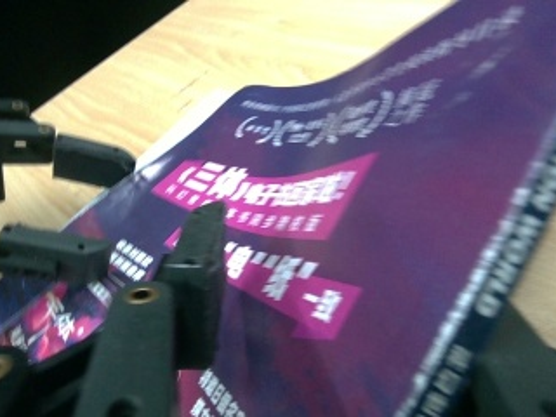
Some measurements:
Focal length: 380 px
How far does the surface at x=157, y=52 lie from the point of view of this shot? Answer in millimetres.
It's roughly 358 mm from the lens.
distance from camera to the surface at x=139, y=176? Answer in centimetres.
19.6 cm from the camera.
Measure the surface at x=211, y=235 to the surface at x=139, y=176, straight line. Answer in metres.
~0.131 m
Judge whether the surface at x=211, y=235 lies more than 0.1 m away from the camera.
nope
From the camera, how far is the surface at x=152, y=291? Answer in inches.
2.6 in or so.
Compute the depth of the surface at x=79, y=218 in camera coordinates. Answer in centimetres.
It's about 19.2 cm away.
